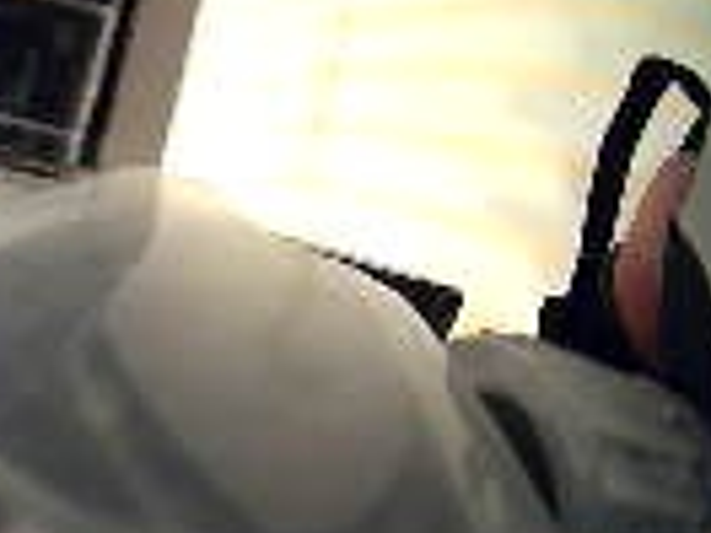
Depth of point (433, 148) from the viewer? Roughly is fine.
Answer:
38 cm
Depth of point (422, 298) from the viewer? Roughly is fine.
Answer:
37 cm
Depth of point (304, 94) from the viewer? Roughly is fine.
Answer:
49 cm
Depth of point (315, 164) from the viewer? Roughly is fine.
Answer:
47 cm
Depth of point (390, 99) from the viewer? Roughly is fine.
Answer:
41 cm
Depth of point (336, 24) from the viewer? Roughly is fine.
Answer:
46 cm
